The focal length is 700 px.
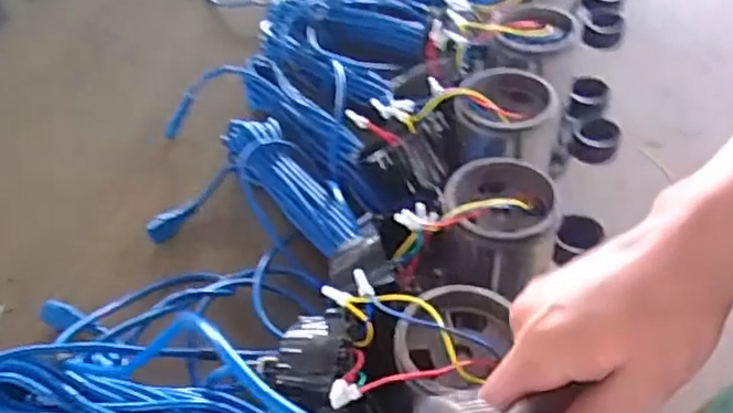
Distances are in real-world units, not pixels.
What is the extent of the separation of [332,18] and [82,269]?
51.2 centimetres

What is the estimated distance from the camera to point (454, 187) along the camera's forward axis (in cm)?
58.0

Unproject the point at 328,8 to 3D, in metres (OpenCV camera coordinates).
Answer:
(-0.057, -0.298, 1.058)

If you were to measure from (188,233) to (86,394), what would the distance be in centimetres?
28.0

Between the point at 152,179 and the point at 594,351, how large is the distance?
2.238 feet

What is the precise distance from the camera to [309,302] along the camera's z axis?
73.2 centimetres

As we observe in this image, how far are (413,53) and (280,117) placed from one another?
230 millimetres

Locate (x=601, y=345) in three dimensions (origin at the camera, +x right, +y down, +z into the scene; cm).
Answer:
(10.1, 6.0, 30.4)

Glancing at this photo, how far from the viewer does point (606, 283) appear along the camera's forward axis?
31.4 cm

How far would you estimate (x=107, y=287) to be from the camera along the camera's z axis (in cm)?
79.0

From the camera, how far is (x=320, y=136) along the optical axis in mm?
862

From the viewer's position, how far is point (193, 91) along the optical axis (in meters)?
0.95

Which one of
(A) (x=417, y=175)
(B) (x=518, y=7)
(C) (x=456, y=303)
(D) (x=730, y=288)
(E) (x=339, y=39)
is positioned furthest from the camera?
(E) (x=339, y=39)

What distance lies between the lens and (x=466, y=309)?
51.0cm

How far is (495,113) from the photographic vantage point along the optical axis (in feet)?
2.13

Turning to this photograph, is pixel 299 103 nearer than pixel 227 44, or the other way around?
pixel 299 103

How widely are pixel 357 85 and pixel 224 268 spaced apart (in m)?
0.31

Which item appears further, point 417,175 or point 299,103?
point 299,103

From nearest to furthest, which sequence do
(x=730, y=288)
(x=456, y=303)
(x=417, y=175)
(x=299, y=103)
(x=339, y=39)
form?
(x=730, y=288) → (x=456, y=303) → (x=417, y=175) → (x=299, y=103) → (x=339, y=39)

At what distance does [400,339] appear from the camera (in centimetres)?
48.0

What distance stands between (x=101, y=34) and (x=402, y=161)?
27.22 inches

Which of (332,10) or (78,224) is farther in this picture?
(332,10)

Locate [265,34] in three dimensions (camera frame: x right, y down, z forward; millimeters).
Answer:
(-150, -255, 1047)
